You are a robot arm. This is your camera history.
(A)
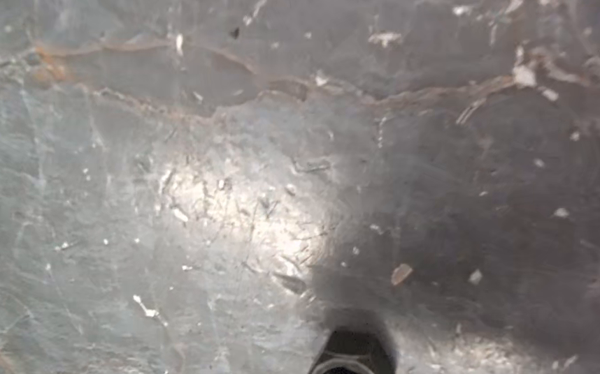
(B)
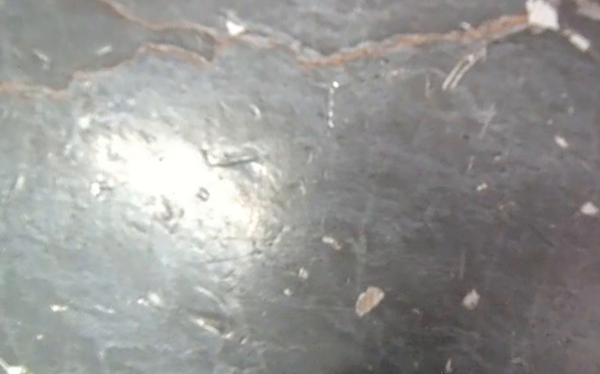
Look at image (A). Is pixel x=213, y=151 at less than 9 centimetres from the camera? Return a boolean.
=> false
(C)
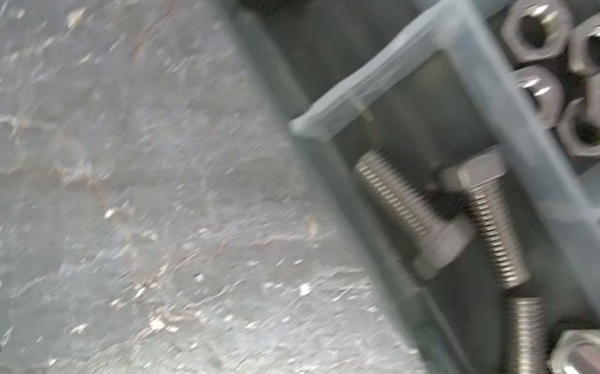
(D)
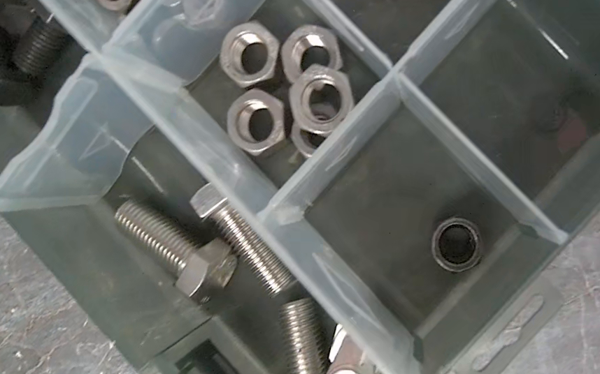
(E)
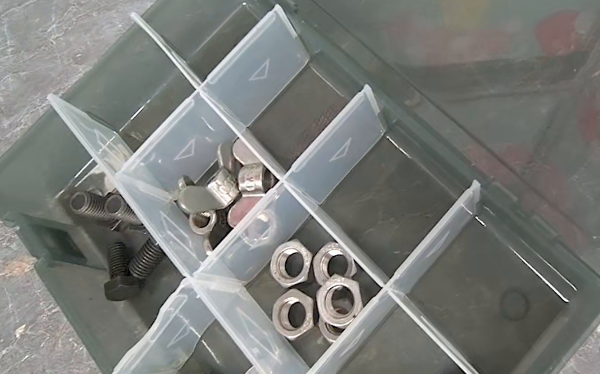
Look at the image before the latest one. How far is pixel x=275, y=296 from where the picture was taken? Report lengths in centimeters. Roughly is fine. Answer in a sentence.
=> Relative to the camera, pixel x=275, y=296 sits at a depth of 21 centimetres.
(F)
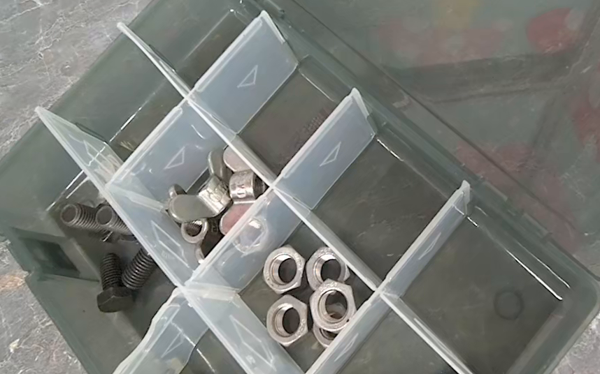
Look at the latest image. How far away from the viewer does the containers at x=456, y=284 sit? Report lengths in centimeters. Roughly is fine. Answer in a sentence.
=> The containers at x=456, y=284 have a depth from the camera of 25 centimetres.
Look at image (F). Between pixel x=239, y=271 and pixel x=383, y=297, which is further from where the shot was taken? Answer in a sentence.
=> Of pixel x=383, y=297 and pixel x=239, y=271, the one with the larger depth is pixel x=239, y=271.
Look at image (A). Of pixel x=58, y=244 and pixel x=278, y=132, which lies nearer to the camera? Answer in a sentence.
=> Of pixel x=58, y=244 and pixel x=278, y=132, the shallower in depth is pixel x=278, y=132.
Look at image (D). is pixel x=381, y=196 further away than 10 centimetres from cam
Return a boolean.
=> true
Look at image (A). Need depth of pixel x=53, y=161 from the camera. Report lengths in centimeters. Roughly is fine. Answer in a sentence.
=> The image puts pixel x=53, y=161 at a depth of 14 centimetres.
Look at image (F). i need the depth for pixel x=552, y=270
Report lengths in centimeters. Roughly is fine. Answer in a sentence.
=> Looking through the camera, pixel x=552, y=270 is about 23 centimetres away.
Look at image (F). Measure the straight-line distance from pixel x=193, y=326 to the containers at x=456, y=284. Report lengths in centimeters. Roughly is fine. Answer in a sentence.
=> As the crow flies, pixel x=193, y=326 to the containers at x=456, y=284 is 15 centimetres.
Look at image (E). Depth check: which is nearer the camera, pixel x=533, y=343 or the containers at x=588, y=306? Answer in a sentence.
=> Of pixel x=533, y=343 and the containers at x=588, y=306, nearest the camera position is the containers at x=588, y=306.
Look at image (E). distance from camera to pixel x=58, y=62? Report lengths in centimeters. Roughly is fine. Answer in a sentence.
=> Looking through the camera, pixel x=58, y=62 is about 40 centimetres away.
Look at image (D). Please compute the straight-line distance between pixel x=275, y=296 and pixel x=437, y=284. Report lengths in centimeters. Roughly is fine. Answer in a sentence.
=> The actual distance between pixel x=275, y=296 and pixel x=437, y=284 is close to 7 centimetres.
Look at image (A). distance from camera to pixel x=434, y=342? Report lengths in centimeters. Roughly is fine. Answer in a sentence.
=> Measured from the camera, pixel x=434, y=342 is 12 centimetres away.
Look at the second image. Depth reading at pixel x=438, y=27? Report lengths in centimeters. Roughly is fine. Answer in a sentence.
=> The image puts pixel x=438, y=27 at a depth of 7 centimetres.
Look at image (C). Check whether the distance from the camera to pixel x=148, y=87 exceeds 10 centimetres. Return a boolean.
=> true
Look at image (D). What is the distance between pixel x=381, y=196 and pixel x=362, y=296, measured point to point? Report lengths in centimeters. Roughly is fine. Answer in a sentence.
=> The distance of pixel x=381, y=196 from pixel x=362, y=296 is about 4 centimetres.
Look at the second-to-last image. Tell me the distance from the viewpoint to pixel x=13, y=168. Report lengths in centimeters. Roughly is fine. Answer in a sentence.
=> Pixel x=13, y=168 lies at roughly 33 centimetres from the camera.
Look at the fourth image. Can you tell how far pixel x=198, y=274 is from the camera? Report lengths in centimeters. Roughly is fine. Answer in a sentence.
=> The camera's distance to pixel x=198, y=274 comes out to 19 centimetres.
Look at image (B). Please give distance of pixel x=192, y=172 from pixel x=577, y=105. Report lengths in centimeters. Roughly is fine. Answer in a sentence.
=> The segment joining pixel x=192, y=172 and pixel x=577, y=105 has a length of 7 centimetres.
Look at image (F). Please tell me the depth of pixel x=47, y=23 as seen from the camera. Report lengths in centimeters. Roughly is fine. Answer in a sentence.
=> From the lens, pixel x=47, y=23 is about 41 centimetres away.
